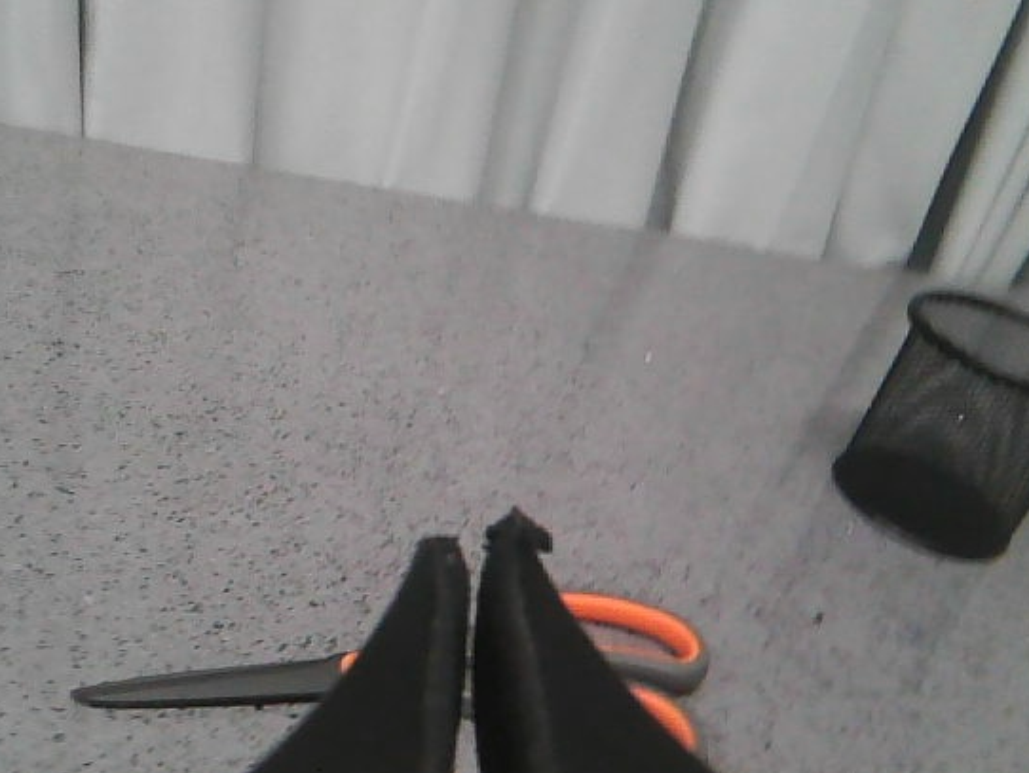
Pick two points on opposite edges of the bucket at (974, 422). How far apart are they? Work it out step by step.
Actual size ≈ 12.1 cm
Edge pixels: (915, 542), (1023, 310)
Size in pixels = √((1023 − 915)² + (542 − 310)²) = 256 px
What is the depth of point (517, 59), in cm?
63.1
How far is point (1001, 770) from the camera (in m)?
0.32
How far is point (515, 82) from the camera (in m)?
0.64
